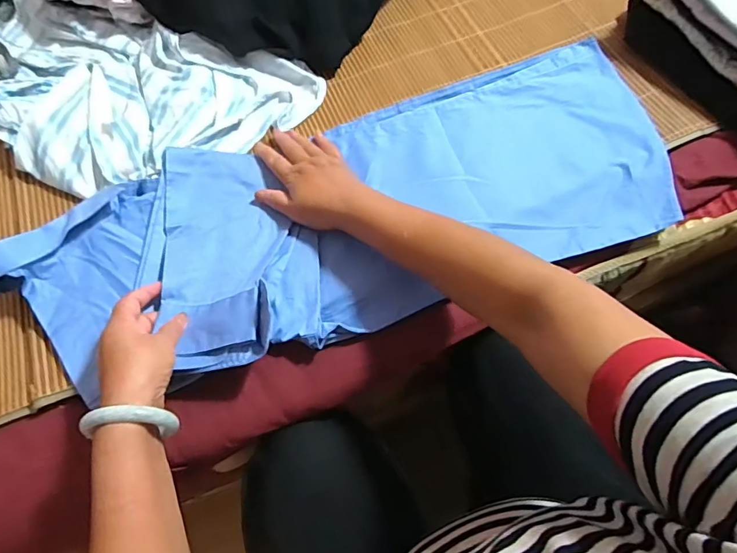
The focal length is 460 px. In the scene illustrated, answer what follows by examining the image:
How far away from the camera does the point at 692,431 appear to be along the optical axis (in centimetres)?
23.9

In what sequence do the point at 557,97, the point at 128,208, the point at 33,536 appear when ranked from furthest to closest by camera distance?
the point at 557,97
the point at 128,208
the point at 33,536

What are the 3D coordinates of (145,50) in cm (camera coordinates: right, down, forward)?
(-29.6, -29.9, 61.4)

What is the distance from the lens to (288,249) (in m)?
0.518

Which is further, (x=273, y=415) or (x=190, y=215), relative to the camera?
(x=190, y=215)

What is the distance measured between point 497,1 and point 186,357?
2.221 ft

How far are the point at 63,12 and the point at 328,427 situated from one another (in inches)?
27.45

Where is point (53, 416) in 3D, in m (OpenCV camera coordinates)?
(-0.314, 0.139, 0.463)

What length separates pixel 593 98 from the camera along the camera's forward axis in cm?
60.2

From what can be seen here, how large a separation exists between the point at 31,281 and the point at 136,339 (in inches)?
6.40

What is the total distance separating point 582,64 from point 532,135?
5.36 inches

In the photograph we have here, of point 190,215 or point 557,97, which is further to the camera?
point 557,97

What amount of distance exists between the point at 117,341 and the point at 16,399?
0.149 m

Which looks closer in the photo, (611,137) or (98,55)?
(611,137)

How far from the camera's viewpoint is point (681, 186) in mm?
540

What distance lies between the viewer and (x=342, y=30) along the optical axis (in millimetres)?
643

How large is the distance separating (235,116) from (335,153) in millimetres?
145

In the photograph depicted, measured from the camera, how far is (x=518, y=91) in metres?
0.608

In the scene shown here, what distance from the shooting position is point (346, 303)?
1.602 ft

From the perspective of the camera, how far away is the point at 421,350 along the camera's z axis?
0.566m

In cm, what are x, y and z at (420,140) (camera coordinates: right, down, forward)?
(6.5, -17.1, 57.8)

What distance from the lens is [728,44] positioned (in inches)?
21.46

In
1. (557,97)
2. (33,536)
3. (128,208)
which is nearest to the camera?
(33,536)
